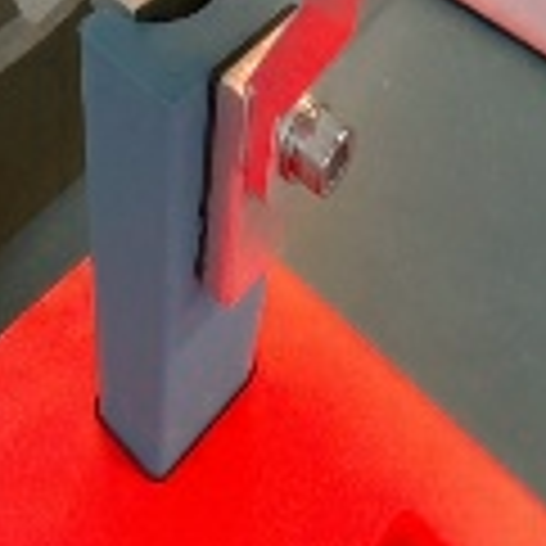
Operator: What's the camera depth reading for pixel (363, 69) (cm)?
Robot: 36.0 centimetres
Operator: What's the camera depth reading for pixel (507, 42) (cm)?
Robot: 38.8 centimetres
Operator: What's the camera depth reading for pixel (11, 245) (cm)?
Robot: 26.9 centimetres
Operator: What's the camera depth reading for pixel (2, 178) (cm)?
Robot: 25.3 centimetres
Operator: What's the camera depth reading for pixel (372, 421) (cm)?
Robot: 19.2 centimetres
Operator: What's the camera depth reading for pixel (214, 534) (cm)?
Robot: 16.7 centimetres
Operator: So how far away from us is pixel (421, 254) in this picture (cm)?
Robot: 30.0 centimetres
